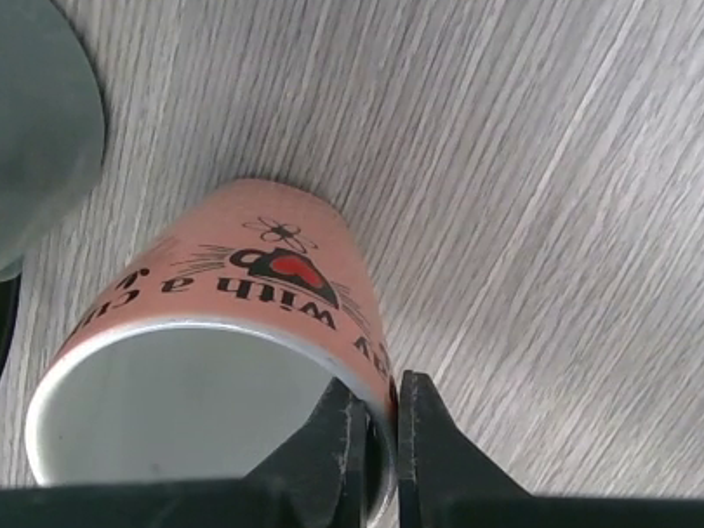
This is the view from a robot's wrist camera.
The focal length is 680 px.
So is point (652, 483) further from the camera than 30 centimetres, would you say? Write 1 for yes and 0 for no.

0

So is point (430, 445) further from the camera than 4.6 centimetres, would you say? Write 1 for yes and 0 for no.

1

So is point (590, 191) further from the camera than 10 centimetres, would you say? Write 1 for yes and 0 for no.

1

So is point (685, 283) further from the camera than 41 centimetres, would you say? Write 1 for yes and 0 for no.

0

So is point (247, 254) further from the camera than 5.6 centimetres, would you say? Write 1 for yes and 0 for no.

1

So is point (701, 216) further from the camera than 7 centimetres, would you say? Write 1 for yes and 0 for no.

1

